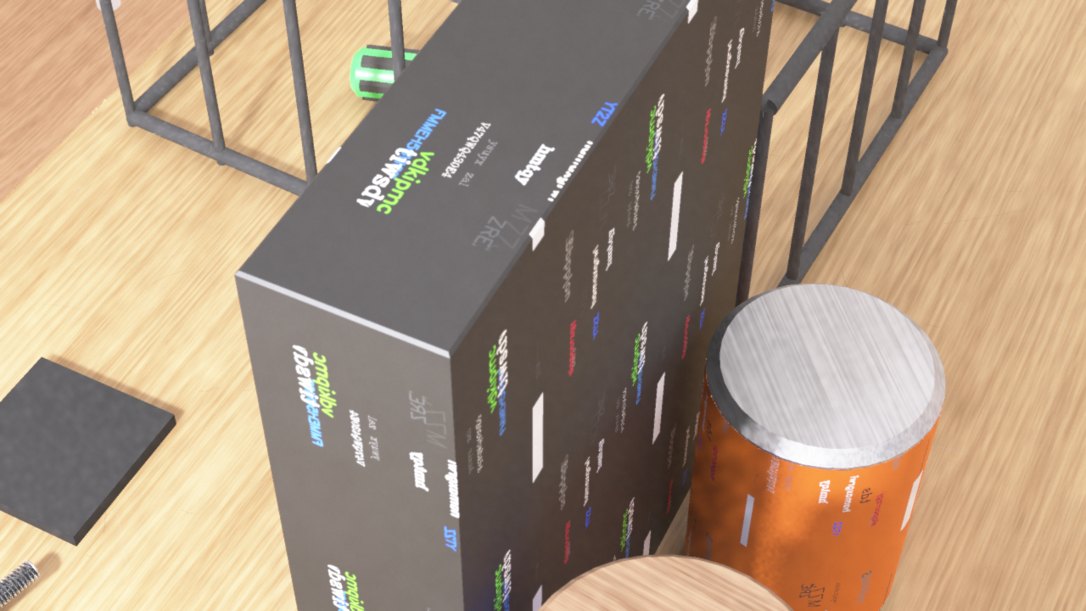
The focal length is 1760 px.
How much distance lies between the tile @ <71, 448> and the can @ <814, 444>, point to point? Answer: 28.4 cm
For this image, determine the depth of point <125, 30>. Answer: 210.4 cm
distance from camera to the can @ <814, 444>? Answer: 52.1 cm
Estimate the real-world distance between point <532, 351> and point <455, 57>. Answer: 7.2 cm
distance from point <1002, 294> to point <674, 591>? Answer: 31.5 cm
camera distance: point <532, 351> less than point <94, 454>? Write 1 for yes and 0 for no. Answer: 1
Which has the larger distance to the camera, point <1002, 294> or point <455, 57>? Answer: point <1002, 294>
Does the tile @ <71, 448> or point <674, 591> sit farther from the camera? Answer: the tile @ <71, 448>
